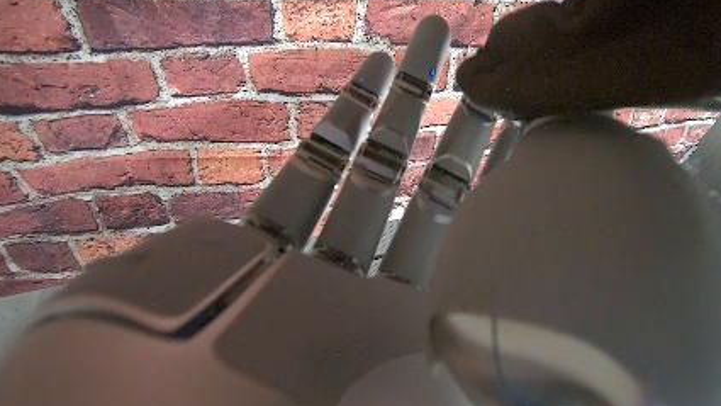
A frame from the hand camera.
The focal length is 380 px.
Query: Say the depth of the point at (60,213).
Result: It's 626 mm away.
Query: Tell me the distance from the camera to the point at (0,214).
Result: Depth: 612 mm.
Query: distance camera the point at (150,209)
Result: 643 mm.
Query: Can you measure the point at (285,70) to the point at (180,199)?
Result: The distance is about 262 mm.
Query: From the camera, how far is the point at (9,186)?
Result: Close to 581 mm.
